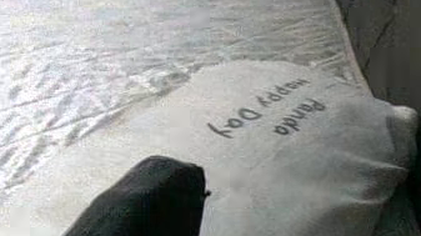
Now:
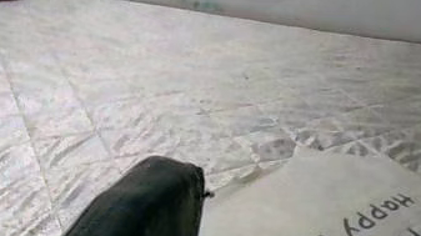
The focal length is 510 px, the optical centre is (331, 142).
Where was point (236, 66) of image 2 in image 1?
[112, 15]
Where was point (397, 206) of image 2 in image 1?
[296, 86]
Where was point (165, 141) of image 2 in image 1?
[60, 87]
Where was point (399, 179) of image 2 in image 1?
[292, 70]
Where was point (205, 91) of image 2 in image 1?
[87, 40]
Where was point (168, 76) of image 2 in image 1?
[42, 30]
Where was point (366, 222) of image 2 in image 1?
[275, 97]
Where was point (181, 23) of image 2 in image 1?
out of view
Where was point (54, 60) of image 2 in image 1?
out of view
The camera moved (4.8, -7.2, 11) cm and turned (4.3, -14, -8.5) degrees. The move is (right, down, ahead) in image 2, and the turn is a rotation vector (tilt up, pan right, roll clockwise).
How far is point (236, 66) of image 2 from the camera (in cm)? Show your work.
In image 1: (112, 15)
Lens distortion: small
With the camera's turn undone = (112, 15) rotated by (-4.3, 14, 8.5) degrees = (266, 42)
Parallax in x = 266 - 236 = 30 px
Pixels from centre = 266 - 331 = -65 px
Depth = (focal length * move right - pixels from centre * move ahead) / parallax = (510 * 4.8 - (-65) * 11) / 30 = (2448 - (-715)) / 30 = 3163 / 30 = 105.4 cm
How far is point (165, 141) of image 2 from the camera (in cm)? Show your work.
In image 1: (60, 87)
Lens distortion: small
With the camera's turn undone = (60, 87) rotated by (-4.3, 14, 8.5) degrees = (212, 102)
Parallax in x = 212 - 165 = 47 px
Pixels from centre = 212 - 331 = -119 px
Depth = (focal length * move right - pixels from centre * move ahead) / parallax = (510 * 4.8 - (-119) * 11) / 47 = (2448 - (-1309)) / 47 = 3757 / 47 = 79.9 cm
